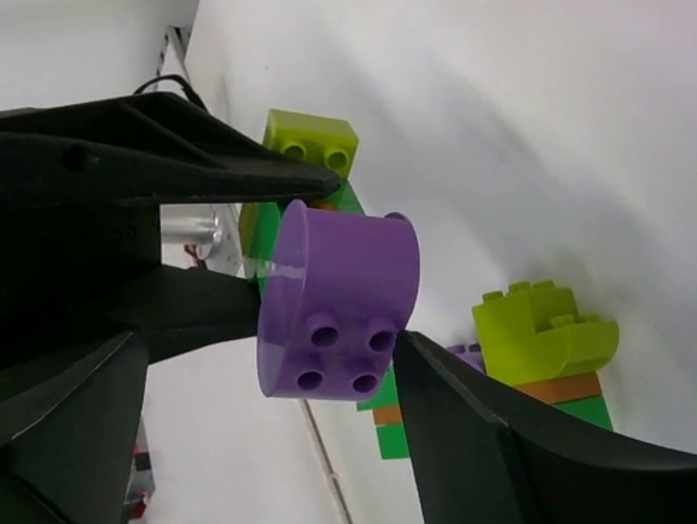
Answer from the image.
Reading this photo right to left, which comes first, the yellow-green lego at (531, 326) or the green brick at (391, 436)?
the yellow-green lego

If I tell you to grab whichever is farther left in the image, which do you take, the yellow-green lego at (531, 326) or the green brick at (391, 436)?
the green brick

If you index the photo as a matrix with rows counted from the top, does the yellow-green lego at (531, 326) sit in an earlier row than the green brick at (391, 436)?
yes

